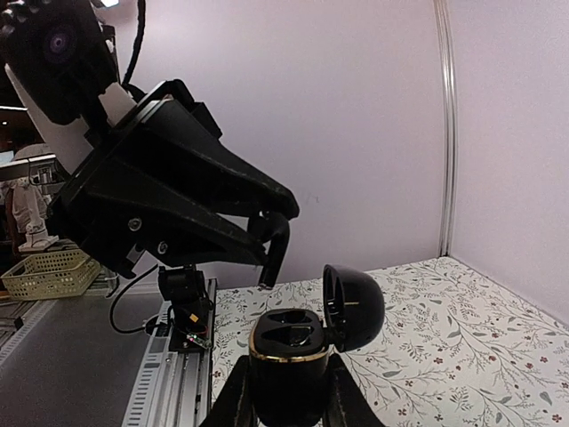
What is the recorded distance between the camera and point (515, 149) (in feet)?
1.94

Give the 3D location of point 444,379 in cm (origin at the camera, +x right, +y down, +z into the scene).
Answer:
(25.3, 26.7, 38.8)

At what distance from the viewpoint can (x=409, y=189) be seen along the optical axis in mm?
854

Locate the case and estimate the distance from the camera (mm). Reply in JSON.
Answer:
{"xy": [289, 357], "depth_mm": 72}

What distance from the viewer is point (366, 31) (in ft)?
2.37

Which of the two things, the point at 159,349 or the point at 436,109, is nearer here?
the point at 159,349

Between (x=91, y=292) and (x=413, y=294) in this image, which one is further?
(x=91, y=292)

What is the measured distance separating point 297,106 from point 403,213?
44.3cm

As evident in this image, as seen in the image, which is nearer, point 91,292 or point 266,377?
point 266,377

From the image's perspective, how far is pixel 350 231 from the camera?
84.9 cm

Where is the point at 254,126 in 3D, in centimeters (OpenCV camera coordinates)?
(-7.8, -21.4, 73.8)

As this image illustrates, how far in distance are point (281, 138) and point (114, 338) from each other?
61.4cm

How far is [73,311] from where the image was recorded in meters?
0.61

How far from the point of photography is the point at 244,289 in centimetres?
75.2

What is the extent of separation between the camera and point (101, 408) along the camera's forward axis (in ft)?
1.12

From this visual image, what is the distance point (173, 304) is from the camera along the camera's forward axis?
553mm

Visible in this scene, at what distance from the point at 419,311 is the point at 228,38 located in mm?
788

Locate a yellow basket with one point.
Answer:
[44,271]

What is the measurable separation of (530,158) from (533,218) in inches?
5.52
